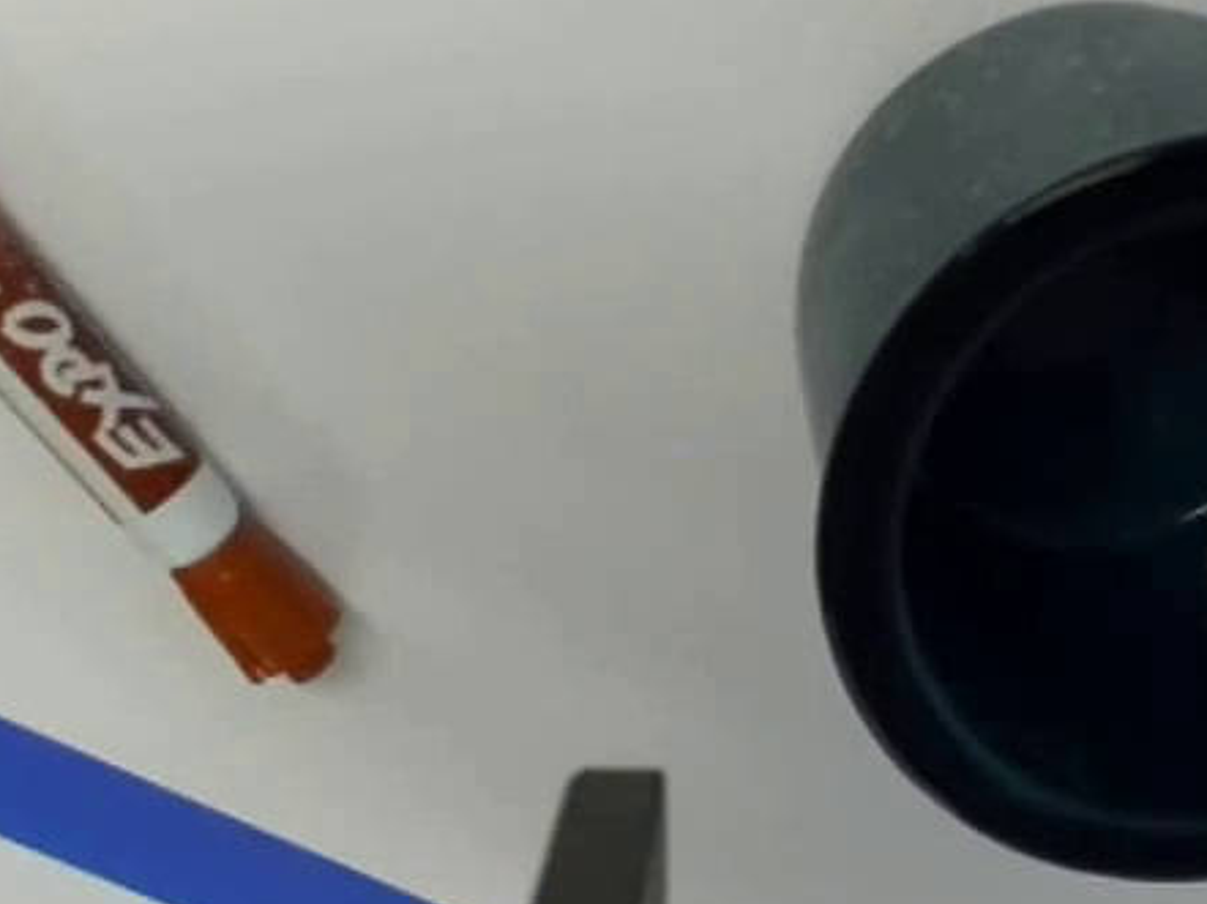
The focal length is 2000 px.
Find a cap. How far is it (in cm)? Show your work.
Pixel: (263, 602)
Opposite edges: (218, 546), (321, 674)
Apparent span = √((321 - 218)² + (674 - 546)²) = 164 px
Actual span ≈ 2.7 cm
Distance = focal length × actual span / apparent span = 2000 × 2.7 / 164 = 32.9 cm
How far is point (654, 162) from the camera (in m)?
0.306
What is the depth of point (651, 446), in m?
0.330
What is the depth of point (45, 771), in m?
0.350
